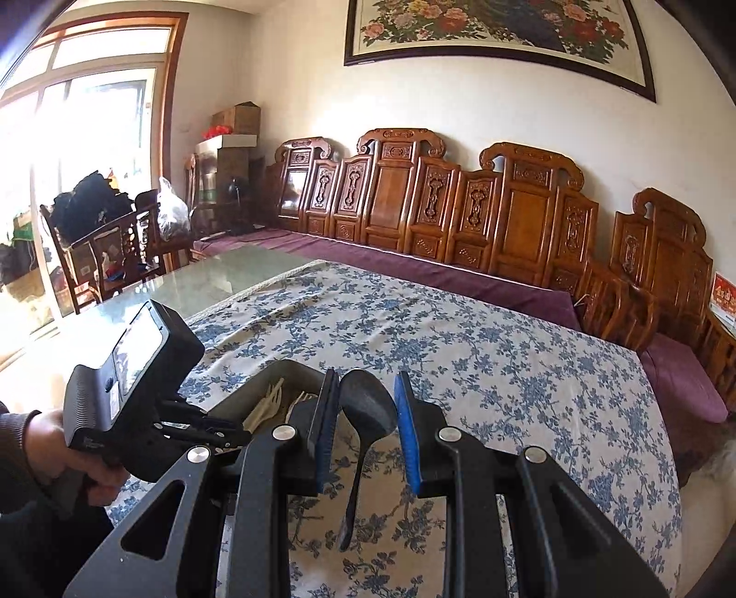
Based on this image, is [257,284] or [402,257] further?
[402,257]

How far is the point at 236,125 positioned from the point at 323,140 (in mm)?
776

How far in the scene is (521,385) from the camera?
40.4 centimetres

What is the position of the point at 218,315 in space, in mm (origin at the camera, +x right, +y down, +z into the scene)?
(-319, 10, 553)

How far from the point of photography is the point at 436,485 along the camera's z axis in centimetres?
6.3

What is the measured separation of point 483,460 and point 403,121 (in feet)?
5.372

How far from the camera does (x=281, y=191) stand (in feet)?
5.886

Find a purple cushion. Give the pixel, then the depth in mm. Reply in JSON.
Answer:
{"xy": [459, 276], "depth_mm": 1143}

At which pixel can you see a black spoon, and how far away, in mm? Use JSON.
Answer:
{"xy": [368, 409], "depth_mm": 103}

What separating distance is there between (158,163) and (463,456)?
251.8cm

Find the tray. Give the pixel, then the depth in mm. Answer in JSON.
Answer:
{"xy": [276, 370], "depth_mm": 353}

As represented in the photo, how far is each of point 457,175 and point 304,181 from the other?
98.0cm

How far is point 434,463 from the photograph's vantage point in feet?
0.224

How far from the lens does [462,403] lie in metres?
0.373

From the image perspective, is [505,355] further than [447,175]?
No

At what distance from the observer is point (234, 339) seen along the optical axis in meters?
0.477

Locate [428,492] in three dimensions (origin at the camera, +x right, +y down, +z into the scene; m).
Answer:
(0.017, 0.049, 0.064)

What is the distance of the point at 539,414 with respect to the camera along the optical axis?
0.340m

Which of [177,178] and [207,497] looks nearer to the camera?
[207,497]

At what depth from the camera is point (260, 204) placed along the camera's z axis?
6.266ft
